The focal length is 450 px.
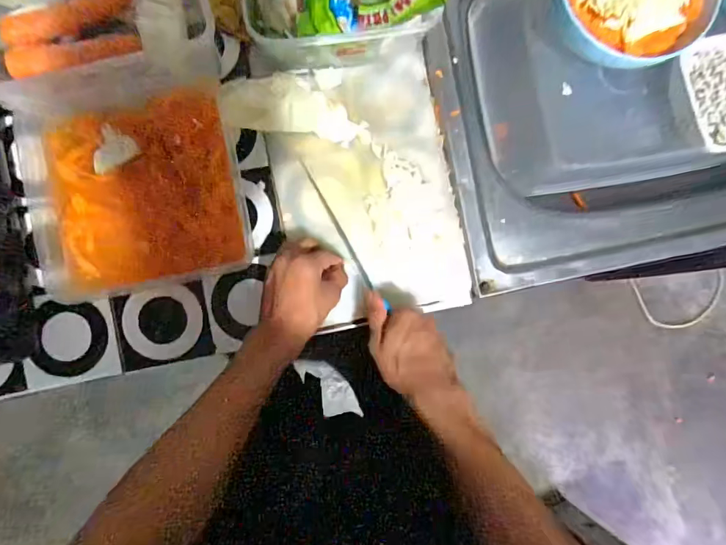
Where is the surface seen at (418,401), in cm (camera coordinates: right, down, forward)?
(4.8, 11.4, 40.0)

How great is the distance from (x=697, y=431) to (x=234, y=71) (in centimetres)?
160.3

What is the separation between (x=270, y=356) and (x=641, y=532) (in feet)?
5.054

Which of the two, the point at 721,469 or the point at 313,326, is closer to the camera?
the point at 313,326

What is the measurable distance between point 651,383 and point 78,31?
1585mm

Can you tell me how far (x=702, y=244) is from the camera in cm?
54.5

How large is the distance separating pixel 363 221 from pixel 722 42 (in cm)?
40.7

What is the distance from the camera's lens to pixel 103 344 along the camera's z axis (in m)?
0.480

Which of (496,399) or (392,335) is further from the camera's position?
(496,399)

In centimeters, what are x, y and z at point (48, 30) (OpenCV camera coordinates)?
(-33.3, -25.6, 46.0)

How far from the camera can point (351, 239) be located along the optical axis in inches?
19.68

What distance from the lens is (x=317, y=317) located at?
435 millimetres

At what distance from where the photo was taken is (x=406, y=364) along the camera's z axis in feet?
1.384

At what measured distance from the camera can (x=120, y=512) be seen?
0.318 m

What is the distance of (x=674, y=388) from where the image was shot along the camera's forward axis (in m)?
1.375

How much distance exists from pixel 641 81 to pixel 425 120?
231mm

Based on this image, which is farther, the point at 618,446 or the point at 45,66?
the point at 618,446

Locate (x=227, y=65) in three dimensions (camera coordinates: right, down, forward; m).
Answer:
(-0.152, -0.232, 0.496)

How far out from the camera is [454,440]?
37.5 centimetres

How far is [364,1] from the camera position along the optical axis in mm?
409

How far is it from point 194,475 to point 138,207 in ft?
0.892
